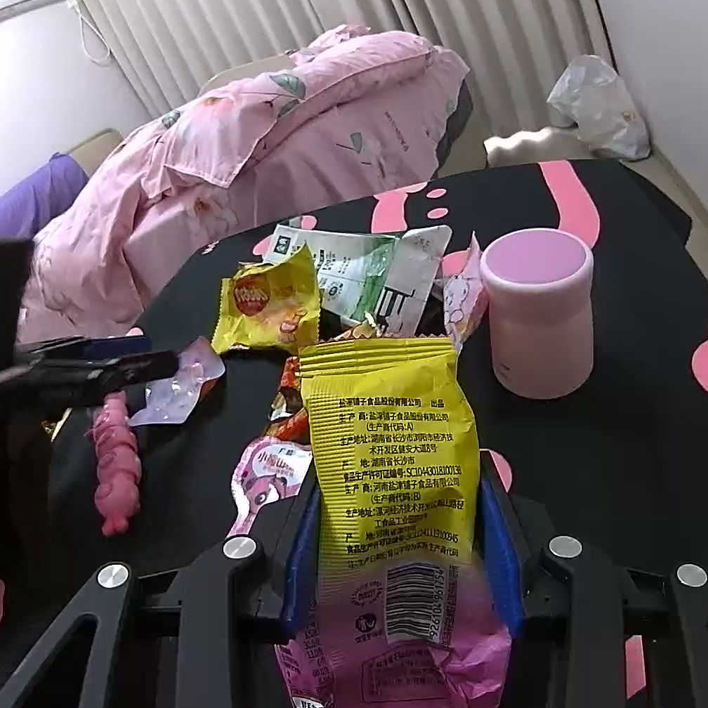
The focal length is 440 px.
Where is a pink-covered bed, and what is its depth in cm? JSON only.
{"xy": [294, 125], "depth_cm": 51.4}
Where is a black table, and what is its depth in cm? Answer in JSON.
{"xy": [645, 448], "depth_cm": 16.4}
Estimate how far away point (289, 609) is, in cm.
6.8
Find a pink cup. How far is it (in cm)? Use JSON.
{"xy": [540, 315], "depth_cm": 17.0}
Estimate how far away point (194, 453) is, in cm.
24.5
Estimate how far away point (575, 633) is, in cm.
5.6
